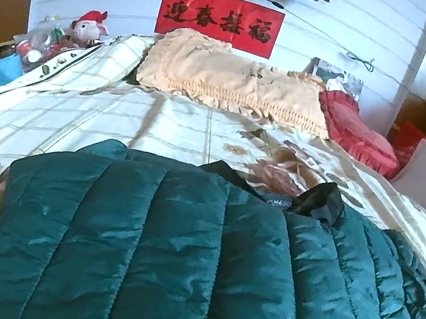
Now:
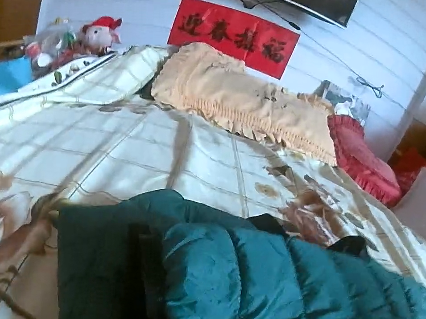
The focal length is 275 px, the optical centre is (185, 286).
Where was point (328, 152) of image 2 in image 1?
[318, 124]
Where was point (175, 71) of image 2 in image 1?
[158, 56]
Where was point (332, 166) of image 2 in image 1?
[324, 139]
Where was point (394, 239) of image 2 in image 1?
[385, 200]
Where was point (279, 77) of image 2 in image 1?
[267, 57]
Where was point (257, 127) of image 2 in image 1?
[243, 103]
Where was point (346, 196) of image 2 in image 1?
[331, 160]
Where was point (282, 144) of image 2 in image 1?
[269, 118]
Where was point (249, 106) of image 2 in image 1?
[233, 83]
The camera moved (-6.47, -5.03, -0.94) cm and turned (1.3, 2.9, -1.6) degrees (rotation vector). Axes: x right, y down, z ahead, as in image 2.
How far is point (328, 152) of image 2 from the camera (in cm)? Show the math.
In image 1: (318, 124)
Lens distortion: too large to triangulate
Depth ≈ 75.2 cm
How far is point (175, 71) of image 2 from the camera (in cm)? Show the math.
In image 1: (158, 56)
Lens distortion: too large to triangulate
Depth ≈ 68.1 cm
